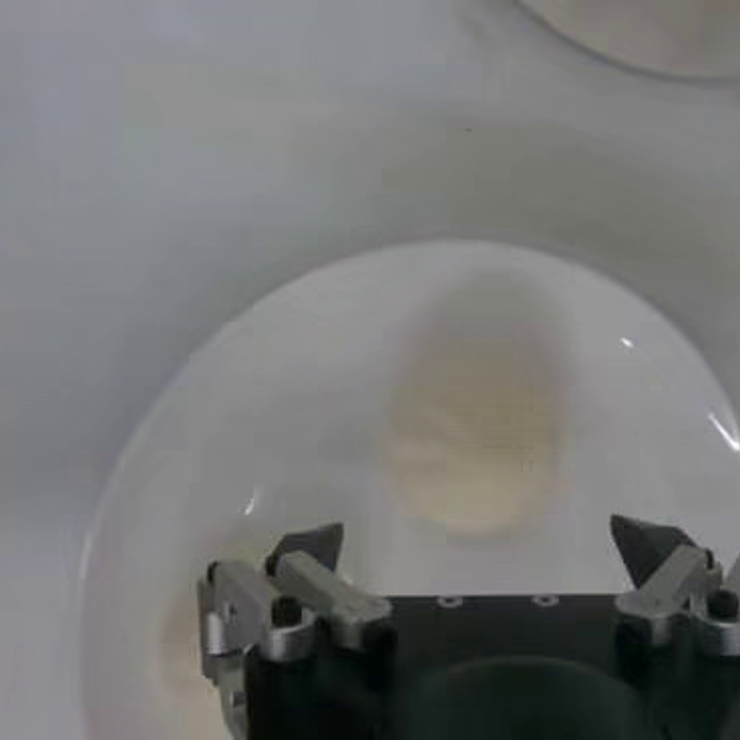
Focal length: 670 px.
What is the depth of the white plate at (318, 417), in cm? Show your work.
Physical span ≈ 28.1 cm
Edge pixels: (85, 566), (698, 357)
Span in pixels = √((698 − 85)² + (566 − 357)²) = 648 px
Distance from the camera = focal length × physical span ÷ span in pixels = 670 × 28.1 ÷ 648 = 29.1 cm
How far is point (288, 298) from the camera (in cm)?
27.2
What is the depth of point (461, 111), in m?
0.31
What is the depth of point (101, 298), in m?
0.27
